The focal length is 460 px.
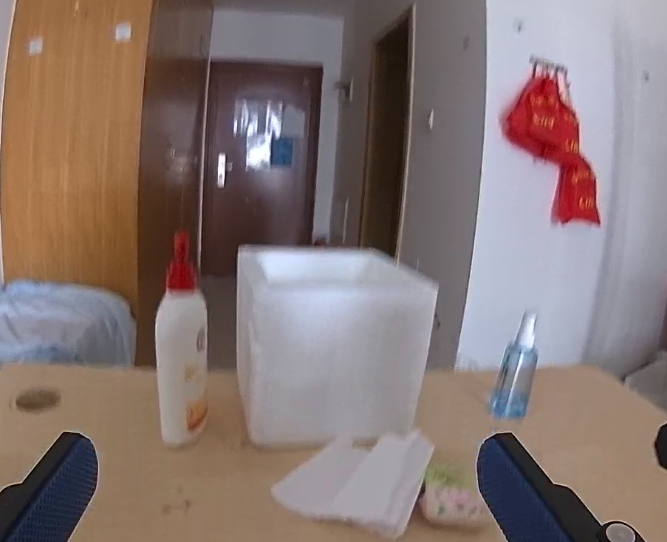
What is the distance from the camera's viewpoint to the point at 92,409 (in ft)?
1.416

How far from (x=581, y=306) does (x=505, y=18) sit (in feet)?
4.216

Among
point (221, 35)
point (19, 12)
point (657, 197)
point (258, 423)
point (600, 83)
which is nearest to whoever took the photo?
point (258, 423)

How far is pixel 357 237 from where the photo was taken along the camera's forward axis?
3332mm

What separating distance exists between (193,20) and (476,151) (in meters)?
1.973

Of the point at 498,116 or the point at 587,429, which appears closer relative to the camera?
the point at 587,429

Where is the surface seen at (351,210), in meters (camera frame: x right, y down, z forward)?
(0.141, -0.469, 3.515)

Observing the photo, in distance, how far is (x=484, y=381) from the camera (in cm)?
60.8

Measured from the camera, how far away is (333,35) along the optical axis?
3.884 metres

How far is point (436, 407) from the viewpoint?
1.726 feet

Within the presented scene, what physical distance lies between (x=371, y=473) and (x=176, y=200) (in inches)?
93.85

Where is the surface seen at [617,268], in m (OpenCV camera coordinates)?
(1.374, -0.038, 1.882)

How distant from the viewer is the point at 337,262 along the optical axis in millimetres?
555

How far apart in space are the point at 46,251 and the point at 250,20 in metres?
3.174

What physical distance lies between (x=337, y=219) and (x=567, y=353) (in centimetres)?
241.2

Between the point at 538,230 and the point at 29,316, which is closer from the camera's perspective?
the point at 29,316

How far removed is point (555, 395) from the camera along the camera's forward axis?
572 millimetres

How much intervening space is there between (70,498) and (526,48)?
6.464 ft

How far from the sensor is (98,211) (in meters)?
1.508

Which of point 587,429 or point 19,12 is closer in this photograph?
point 587,429

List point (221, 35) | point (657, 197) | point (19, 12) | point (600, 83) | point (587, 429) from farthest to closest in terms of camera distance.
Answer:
1. point (221, 35)
2. point (657, 197)
3. point (600, 83)
4. point (19, 12)
5. point (587, 429)

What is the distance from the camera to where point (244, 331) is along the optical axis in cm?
41.5

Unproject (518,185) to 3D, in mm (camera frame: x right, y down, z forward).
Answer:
(737, -342, 1686)
